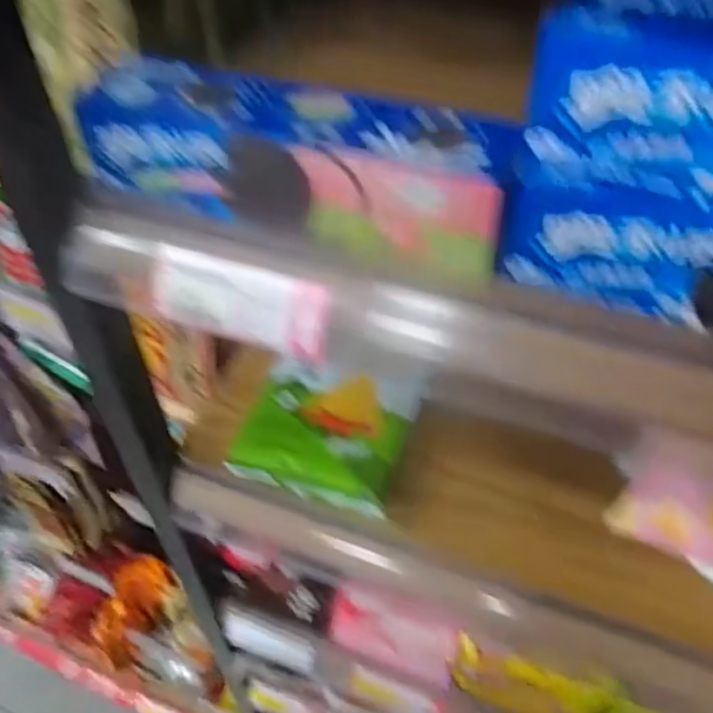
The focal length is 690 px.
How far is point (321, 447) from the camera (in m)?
0.489
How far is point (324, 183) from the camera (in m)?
0.294
